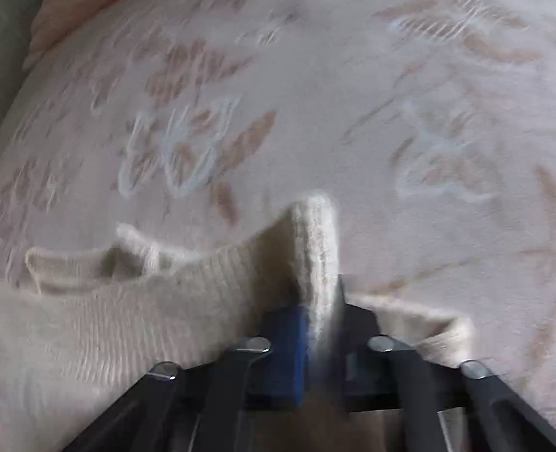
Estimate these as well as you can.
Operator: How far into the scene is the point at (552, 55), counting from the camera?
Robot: Its depth is about 13.9 cm.
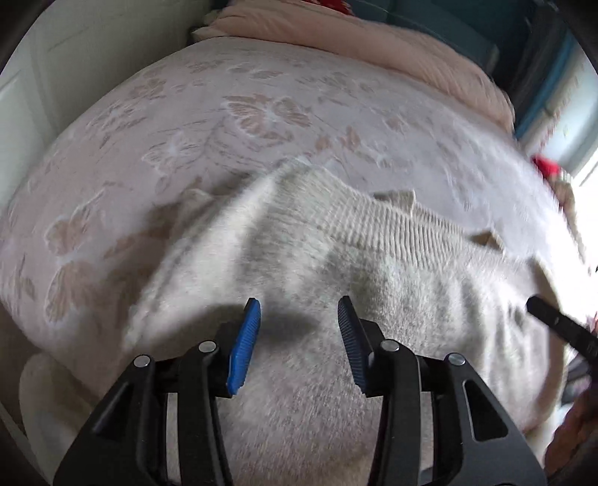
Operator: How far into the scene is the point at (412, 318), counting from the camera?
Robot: Its depth is about 14.2 cm.
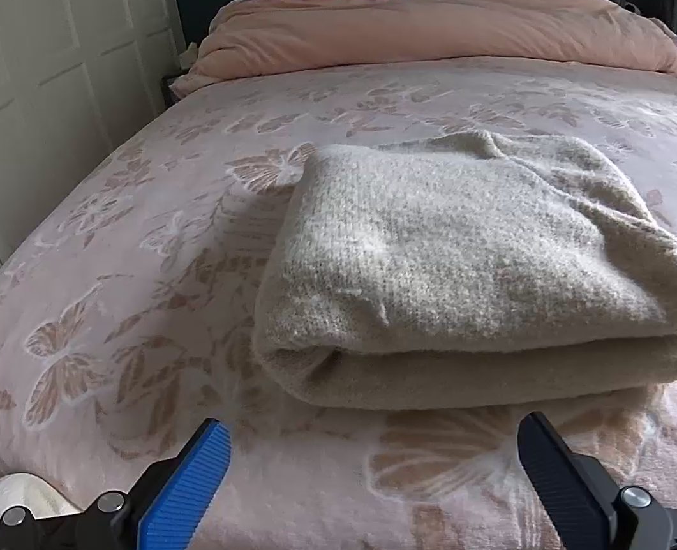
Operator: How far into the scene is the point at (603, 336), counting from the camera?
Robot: Its depth is about 15.2 cm.
